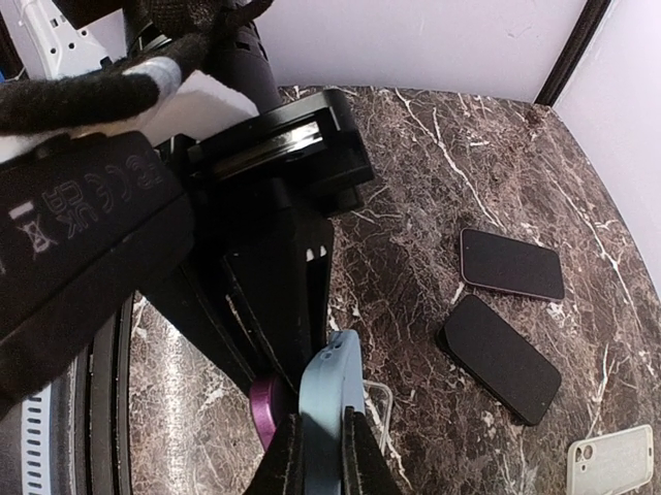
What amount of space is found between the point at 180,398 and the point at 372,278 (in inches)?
8.49

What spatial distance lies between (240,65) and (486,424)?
34.1cm

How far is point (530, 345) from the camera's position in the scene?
315mm

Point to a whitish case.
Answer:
[609,459]

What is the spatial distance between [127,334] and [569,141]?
0.733 m

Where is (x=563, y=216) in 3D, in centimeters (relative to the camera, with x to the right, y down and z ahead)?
(34.5, -4.6, 42.2)

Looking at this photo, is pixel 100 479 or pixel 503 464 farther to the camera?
pixel 503 464

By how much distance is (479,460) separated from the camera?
0.263m

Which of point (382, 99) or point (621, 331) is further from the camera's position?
point (382, 99)

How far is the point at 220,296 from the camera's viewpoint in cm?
10.5

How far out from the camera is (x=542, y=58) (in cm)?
53.1

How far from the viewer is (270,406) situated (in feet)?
0.318

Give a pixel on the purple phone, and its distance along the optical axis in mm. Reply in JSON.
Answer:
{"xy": [265, 409], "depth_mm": 96}

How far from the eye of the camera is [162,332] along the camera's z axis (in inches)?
11.92

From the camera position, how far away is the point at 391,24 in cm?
47.4

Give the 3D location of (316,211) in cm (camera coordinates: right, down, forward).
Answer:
(-0.1, -1.3, 12.1)

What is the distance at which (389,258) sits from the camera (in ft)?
1.195

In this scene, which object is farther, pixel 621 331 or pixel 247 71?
pixel 621 331

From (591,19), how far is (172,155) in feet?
2.440
